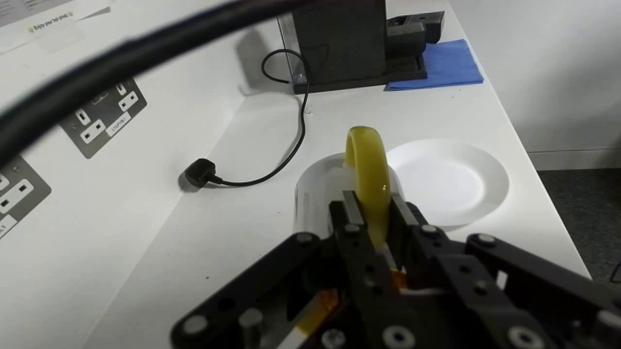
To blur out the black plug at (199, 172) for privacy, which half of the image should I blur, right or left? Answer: Left.
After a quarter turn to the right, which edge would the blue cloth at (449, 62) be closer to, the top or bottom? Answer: Bottom.
